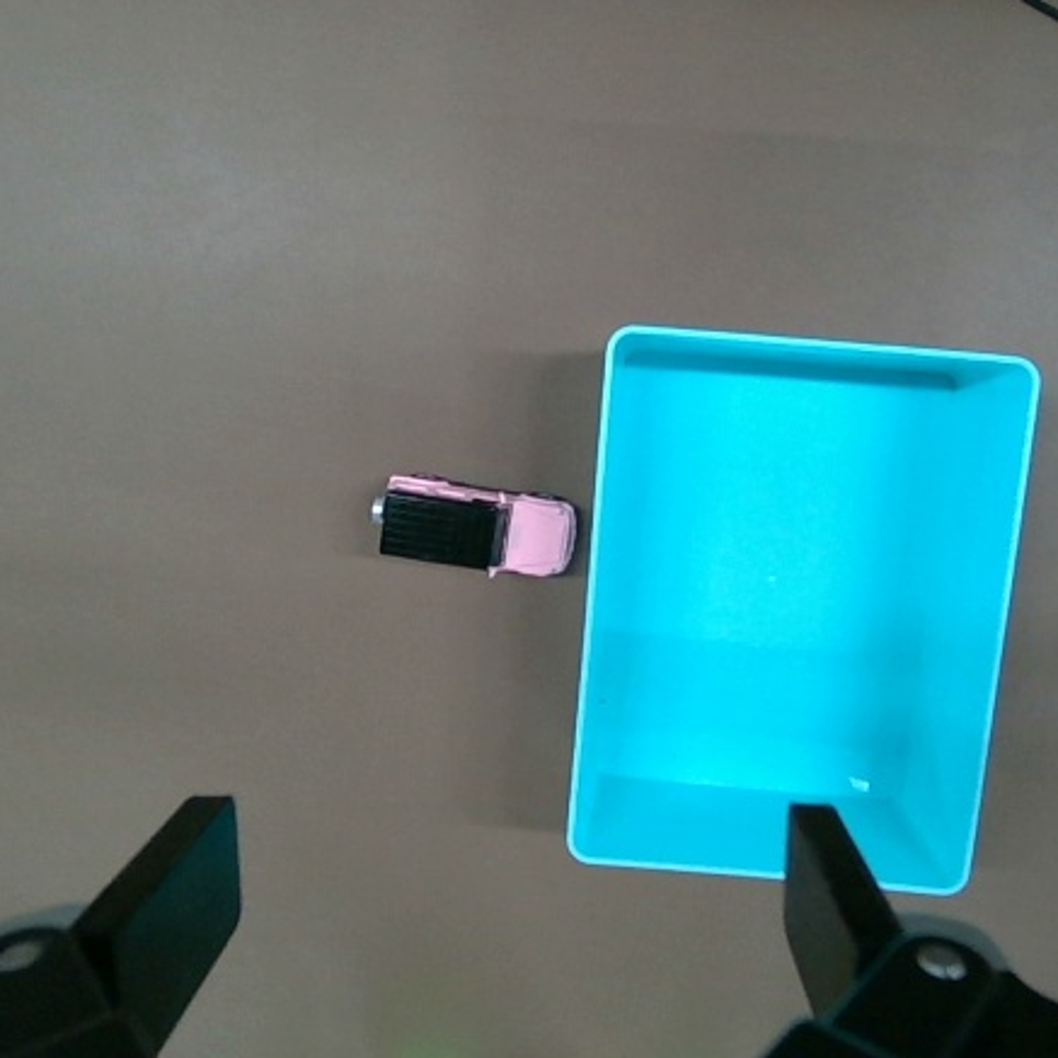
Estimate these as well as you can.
How broad is the pink jeep toy located at (x=434, y=519), in cm?
I'd put it at 5.1 centimeters.
I'd like the distance from the camera to the pink jeep toy located at (x=434, y=519). (in cm)
The camera is 59.6 centimeters from the pink jeep toy located at (x=434, y=519).
How long is the pink jeep toy located at (x=434, y=519), in cm?
My estimate is 12.9 centimeters.
Straight-line distance, the pink jeep toy located at (x=434, y=519) to the turquoise bin located at (x=809, y=499), in cm?
Around 24.8 centimeters.
